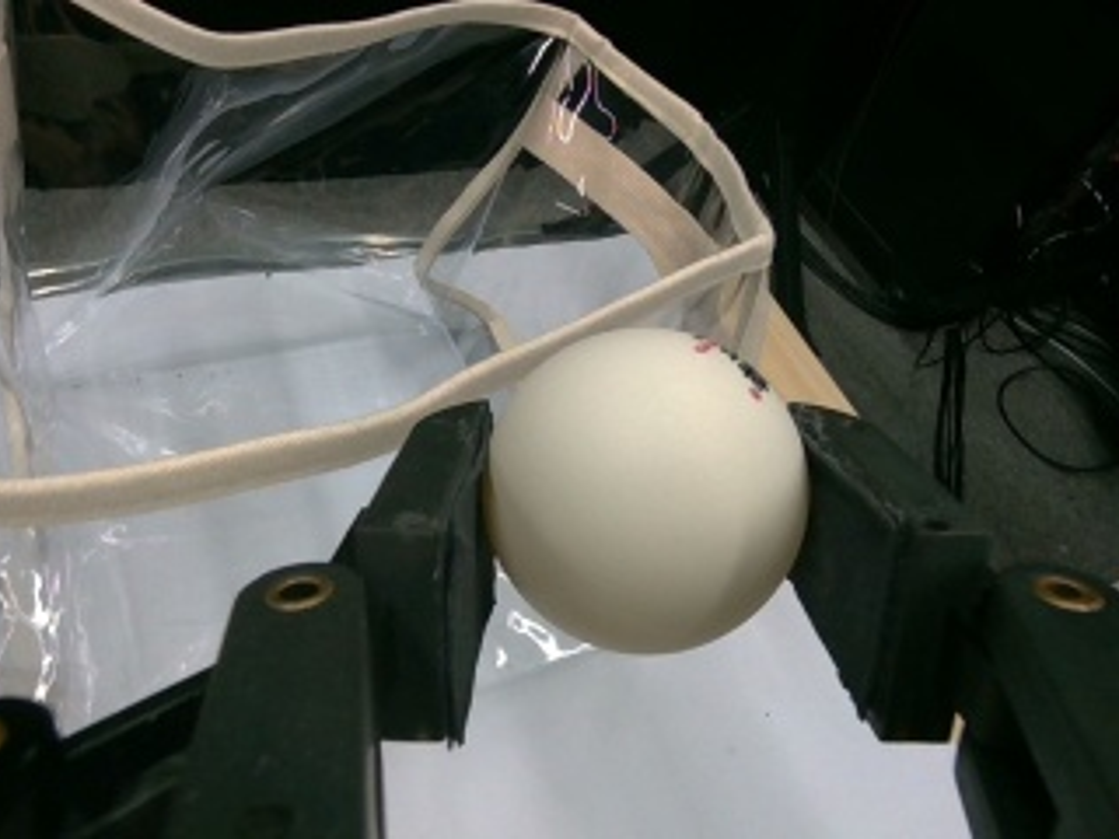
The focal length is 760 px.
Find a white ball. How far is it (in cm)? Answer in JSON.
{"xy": [645, 491], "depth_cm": 8.3}
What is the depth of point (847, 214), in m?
1.553
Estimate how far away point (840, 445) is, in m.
0.090
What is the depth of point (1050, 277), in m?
1.624
